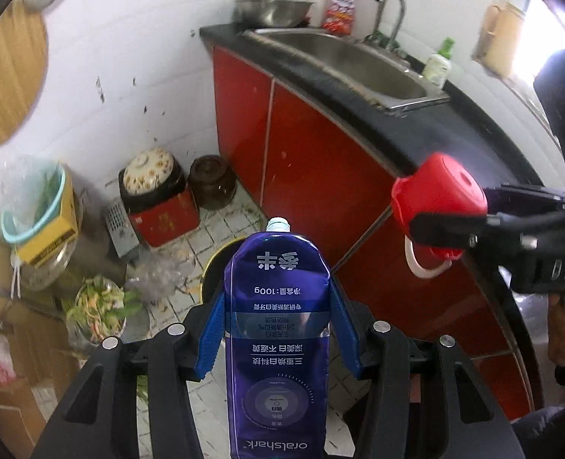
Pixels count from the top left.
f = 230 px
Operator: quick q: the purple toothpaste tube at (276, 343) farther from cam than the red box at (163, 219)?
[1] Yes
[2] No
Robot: [2] No
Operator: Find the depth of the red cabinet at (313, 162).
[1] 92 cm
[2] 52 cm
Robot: [2] 52 cm
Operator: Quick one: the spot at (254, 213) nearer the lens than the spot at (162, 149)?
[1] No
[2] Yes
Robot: [1] No
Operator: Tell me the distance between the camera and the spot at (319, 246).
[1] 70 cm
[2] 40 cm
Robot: [1] 70 cm
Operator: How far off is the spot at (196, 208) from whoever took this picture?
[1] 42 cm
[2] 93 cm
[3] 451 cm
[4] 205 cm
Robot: [2] 93 cm
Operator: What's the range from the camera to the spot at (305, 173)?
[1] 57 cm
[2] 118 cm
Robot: [1] 57 cm
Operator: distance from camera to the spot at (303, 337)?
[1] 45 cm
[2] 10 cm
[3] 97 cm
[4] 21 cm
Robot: [2] 10 cm
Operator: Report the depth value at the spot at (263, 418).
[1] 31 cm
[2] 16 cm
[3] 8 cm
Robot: [3] 8 cm
